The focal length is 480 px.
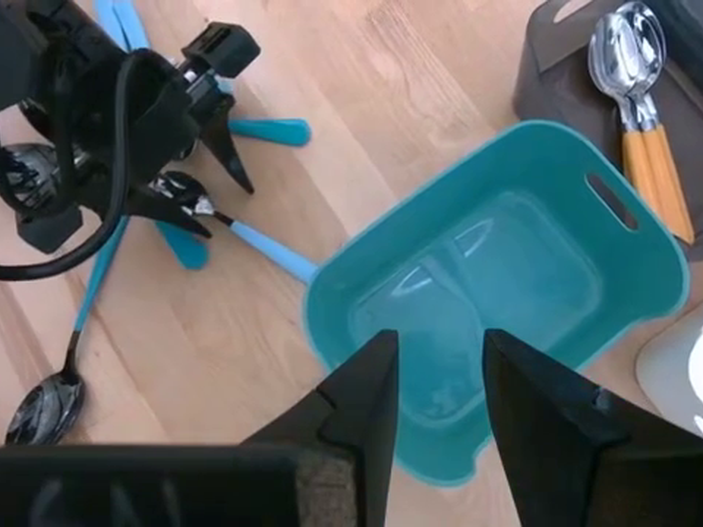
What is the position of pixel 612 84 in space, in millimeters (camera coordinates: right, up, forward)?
(198, 136, 341)

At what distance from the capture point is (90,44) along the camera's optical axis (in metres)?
0.257

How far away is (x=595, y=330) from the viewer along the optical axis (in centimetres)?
31.3

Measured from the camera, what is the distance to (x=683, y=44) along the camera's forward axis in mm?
342

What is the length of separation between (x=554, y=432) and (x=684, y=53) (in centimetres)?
40.7

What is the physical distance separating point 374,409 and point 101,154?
0.865ft

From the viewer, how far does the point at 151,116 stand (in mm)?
256

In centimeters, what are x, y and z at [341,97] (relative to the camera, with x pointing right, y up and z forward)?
(-0.7, 13.4, 38.5)

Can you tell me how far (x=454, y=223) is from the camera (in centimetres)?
34.7

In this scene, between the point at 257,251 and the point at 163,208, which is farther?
the point at 257,251

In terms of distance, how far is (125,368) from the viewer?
1.176 ft

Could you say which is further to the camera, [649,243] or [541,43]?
[541,43]

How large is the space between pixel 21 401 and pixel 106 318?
3.22 inches

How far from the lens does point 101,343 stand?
36.4 centimetres

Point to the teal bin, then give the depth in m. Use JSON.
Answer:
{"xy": [566, 293], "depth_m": 0.333}

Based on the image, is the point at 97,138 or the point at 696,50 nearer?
the point at 97,138

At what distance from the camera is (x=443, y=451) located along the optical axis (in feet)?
0.930

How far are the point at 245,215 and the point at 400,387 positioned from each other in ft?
0.571
